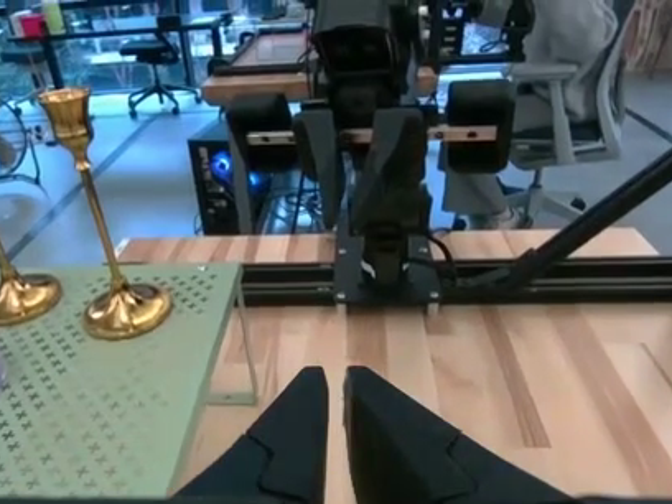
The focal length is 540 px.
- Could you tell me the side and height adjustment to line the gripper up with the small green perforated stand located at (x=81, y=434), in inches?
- Move the gripper 5.2 in left and 4.8 in down.
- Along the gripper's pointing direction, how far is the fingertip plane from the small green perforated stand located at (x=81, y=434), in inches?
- It's 6.6 in.
